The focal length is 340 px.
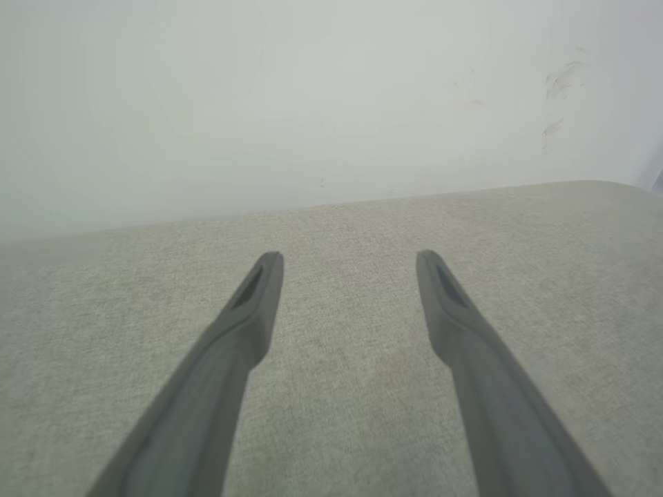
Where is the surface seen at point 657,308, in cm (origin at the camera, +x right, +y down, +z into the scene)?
(24.6, 4.6, 23.0)

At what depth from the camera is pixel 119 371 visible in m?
0.190

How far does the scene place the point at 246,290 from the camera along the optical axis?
9.0 centimetres

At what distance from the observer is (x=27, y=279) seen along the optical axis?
261 mm

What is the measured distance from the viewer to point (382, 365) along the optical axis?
19.2 cm

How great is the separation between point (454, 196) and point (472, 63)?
0.265 meters

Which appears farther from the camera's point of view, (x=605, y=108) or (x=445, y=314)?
(x=605, y=108)

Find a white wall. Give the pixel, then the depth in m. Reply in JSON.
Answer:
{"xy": [268, 103], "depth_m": 0.466}

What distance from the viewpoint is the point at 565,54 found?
543 millimetres

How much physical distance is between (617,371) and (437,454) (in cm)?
12.8

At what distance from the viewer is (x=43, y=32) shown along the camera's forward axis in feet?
1.197

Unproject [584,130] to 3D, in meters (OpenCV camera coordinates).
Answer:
(0.527, -0.248, 0.647)

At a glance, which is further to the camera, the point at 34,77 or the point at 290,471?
the point at 34,77

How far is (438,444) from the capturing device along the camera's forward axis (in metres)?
0.157

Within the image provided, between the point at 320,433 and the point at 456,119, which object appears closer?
the point at 320,433

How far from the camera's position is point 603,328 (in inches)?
8.41

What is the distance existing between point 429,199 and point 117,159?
0.401 m

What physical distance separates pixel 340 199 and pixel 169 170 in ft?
0.851
